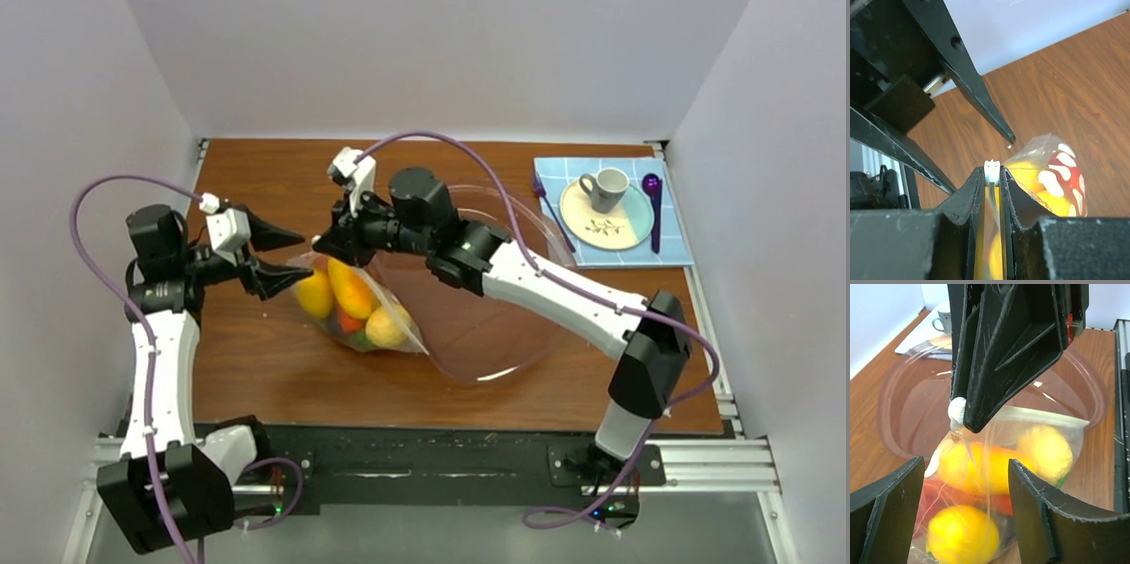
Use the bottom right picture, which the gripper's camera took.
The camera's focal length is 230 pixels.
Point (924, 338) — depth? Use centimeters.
~75.0 cm
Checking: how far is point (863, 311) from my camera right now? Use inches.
~25.4 in
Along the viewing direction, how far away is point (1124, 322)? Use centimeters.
~77.6 cm
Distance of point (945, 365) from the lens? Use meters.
~0.657 m
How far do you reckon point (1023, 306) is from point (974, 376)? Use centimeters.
~4.7 cm
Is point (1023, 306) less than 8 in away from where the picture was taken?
Yes
